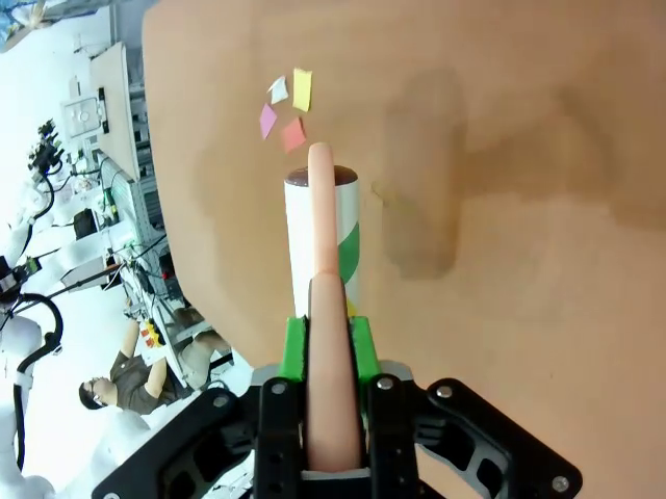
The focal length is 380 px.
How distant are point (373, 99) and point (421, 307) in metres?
0.155

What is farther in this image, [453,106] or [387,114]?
[387,114]

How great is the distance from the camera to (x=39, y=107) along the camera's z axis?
3396 mm

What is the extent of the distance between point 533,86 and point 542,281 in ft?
0.354

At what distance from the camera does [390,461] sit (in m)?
0.085

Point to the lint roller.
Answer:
(324,251)

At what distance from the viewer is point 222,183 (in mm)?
474

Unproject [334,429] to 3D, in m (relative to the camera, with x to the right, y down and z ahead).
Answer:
(0.000, 0.054, 0.109)

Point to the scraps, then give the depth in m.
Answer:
(295, 134), 0.327 m

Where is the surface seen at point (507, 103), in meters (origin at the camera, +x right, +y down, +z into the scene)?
(0.094, -0.082, 0.179)

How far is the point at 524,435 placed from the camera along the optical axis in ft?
0.300

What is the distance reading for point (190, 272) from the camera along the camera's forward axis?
2.344 feet

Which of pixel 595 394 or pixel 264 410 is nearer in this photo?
pixel 264 410

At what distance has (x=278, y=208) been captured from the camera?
0.387 meters

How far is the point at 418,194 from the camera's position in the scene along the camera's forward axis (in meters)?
0.248

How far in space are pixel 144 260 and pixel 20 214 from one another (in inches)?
26.55

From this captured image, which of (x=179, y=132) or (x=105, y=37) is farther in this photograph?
(x=105, y=37)

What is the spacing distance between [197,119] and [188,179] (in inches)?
4.63

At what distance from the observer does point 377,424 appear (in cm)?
9.8
